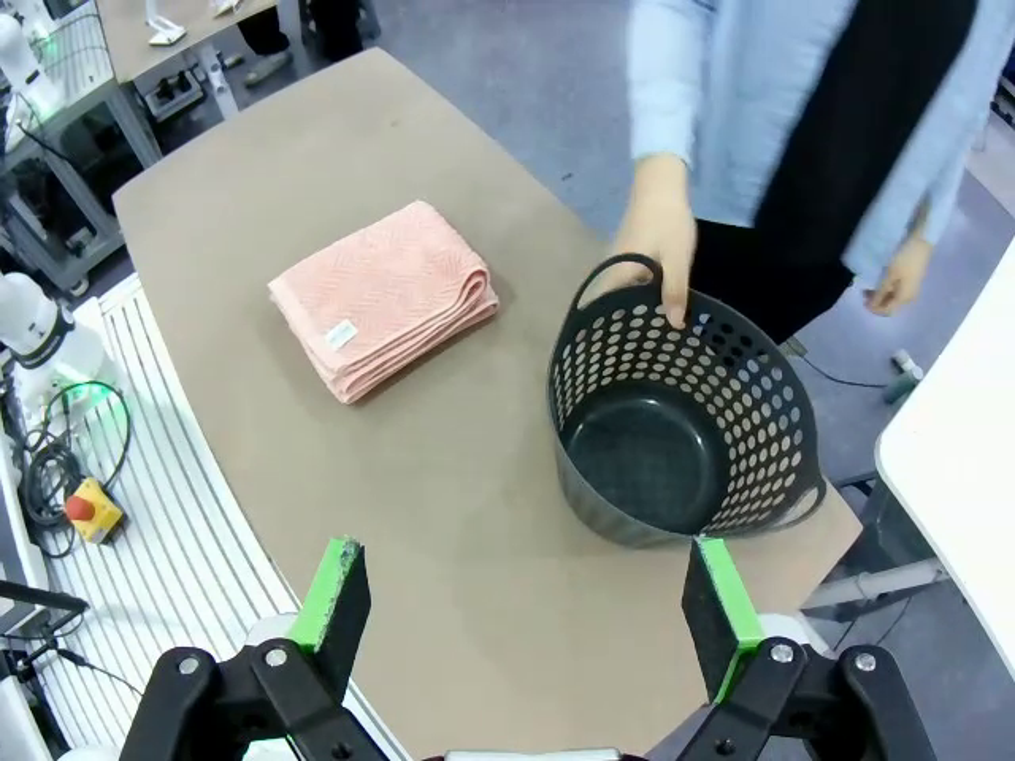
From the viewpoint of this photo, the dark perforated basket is 0.676 m away.
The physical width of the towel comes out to 0.241 m.
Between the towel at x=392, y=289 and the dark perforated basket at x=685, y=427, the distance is 0.399 m.
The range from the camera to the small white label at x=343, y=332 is 0.669 m.
